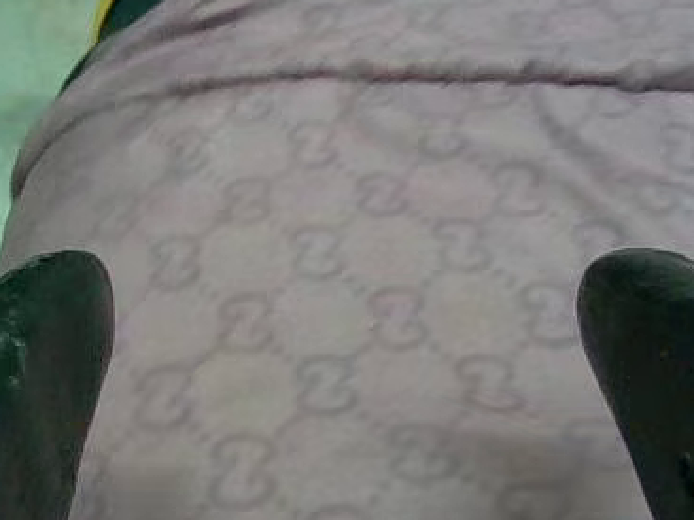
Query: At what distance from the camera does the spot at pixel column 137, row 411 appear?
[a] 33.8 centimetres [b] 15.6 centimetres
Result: [b] 15.6 centimetres
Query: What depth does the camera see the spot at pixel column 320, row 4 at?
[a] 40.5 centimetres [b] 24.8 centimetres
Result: [b] 24.8 centimetres
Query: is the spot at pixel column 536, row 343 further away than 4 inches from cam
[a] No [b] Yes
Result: [b] Yes
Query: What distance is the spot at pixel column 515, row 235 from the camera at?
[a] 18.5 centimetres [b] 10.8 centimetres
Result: [a] 18.5 centimetres
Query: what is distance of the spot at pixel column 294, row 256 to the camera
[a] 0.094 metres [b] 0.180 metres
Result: [b] 0.180 metres
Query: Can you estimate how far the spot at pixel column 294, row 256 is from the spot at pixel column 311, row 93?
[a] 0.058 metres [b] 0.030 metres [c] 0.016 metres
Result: [a] 0.058 metres
